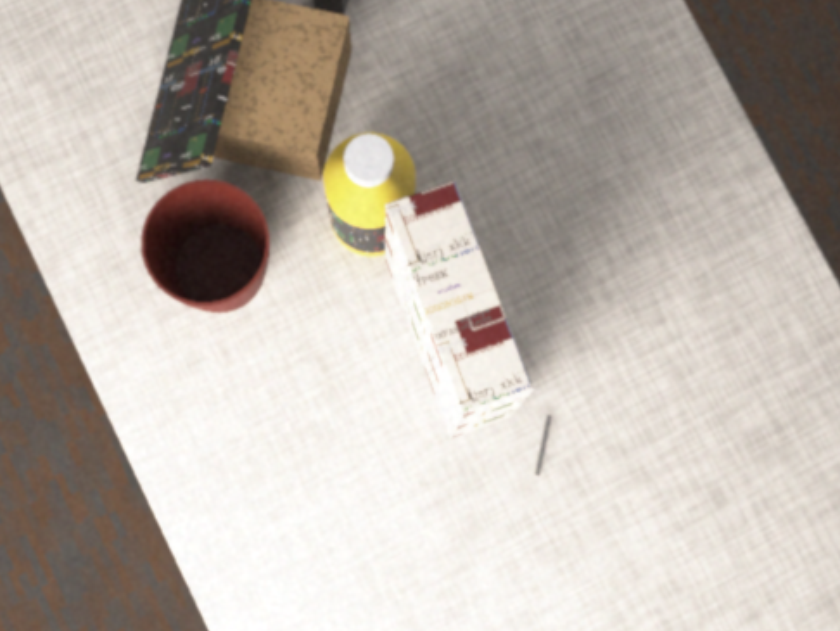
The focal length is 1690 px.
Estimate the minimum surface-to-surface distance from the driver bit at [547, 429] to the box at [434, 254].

approximately 24mm

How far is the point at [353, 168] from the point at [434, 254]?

approximately 79mm

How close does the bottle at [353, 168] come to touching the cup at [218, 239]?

approximately 42mm

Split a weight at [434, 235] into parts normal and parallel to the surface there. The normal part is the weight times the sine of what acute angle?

approximately 90°

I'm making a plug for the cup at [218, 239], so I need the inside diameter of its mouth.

approximately 80mm

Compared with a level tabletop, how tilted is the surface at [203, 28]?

approximately 61°

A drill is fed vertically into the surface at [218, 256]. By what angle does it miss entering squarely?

approximately 0°

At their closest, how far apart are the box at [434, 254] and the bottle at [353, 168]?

approximately 5mm

